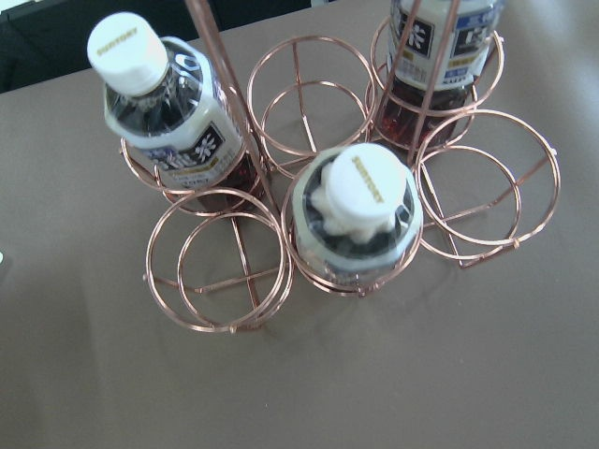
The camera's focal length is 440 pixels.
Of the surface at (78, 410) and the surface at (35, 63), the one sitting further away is the surface at (35, 63).
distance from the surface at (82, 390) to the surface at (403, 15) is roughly 37.3 cm
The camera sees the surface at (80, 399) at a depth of 36.5 cm.
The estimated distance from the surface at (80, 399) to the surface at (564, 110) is 49.5 cm.
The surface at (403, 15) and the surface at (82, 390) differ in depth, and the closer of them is the surface at (403, 15).
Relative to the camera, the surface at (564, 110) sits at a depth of 39.6 cm.
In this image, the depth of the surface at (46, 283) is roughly 39.1 cm.
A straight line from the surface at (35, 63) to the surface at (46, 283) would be 23.5 cm long.
